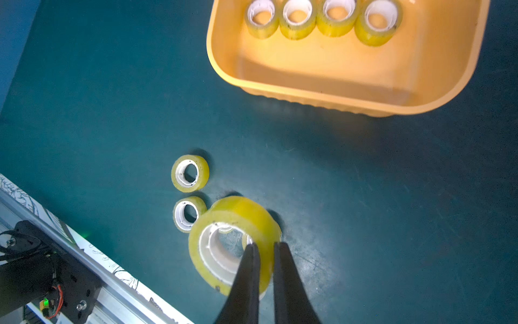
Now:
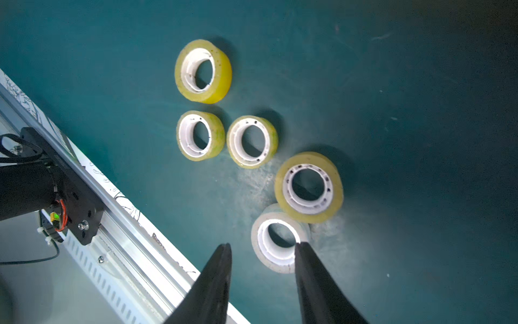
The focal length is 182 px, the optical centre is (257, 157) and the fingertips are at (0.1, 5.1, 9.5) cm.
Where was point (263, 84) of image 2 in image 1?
[230, 177]
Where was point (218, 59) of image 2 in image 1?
[201, 166]
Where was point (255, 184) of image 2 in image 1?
[230, 242]
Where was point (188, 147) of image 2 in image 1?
[182, 223]
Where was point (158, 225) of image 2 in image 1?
[156, 290]
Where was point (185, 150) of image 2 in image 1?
[179, 226]
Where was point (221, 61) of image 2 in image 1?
[202, 167]
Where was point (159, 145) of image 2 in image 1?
[156, 223]
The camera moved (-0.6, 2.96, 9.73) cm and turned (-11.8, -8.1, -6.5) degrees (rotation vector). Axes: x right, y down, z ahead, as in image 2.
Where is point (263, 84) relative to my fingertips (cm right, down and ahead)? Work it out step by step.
Same point in image 1: (230, 177)
Lens distortion: small, but non-square pixels can throw off triangulation
Estimated depth ≈ 15.5 cm
Right of the camera ≈ 0.5 cm
Down from the camera ≈ -5.7 cm
From the fingertips = (right, down, depth) - fingertips = (0.5, -5.7, 15.5) - (0.1, 5.1, 9.5) = (0.4, -10.8, 6.0) cm
Is that point where the fingertips would close? no
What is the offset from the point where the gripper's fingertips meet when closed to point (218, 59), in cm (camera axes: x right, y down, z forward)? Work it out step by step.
Same point in image 1: (201, 166)
Lens distortion: small, but non-square pixels can throw off triangulation
Estimated depth ≈ 14.9 cm
Right of the camera ≈ -3.2 cm
Down from the camera ≈ -7.5 cm
From the fingertips = (right, down, depth) - fingertips = (-3.2, -7.5, 14.9) - (0.1, 5.1, 9.5) = (-3.3, -12.6, 5.4) cm
Is that point where the fingertips would close? no
